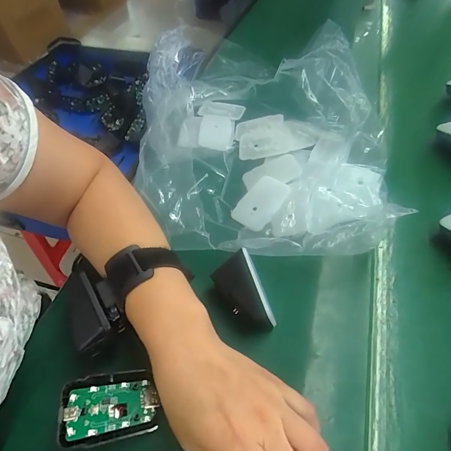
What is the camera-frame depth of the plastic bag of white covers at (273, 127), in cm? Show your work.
Opposite edges: (140, 145), (386, 145)
True size across the line of sight ≈ 27.1 cm
Size in the image = 386 - 140 = 246 px
Focal length ≈ 310 px
Distance from the camera = focal length * true size / size in the image = 310 * 27.1 / 246 = 34.2 cm
